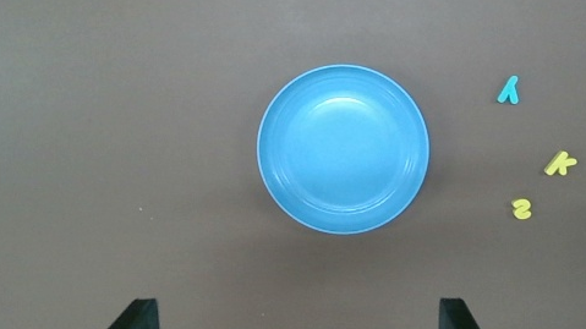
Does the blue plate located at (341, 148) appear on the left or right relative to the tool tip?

Right

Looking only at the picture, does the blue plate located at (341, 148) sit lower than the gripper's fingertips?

No

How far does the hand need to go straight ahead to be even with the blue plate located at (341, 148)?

0.40 metres

